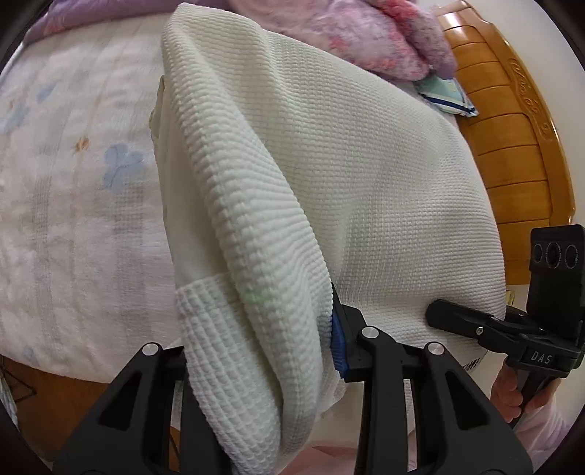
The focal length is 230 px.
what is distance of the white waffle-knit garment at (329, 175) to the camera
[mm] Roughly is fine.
In this image, the depth of the white waffle-knit garment at (329, 175) is roughly 112 millimeters.
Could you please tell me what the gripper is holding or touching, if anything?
The gripper is holding a piece of white, waffle-textured fabric.
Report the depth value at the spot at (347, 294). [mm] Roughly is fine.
Along the camera's viewing axis, the spot at (347, 294) is 137 millimeters out.
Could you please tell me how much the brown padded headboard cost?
The photo can't show its price.
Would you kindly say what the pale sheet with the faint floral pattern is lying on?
The pale floral sheet is lying on a bed.
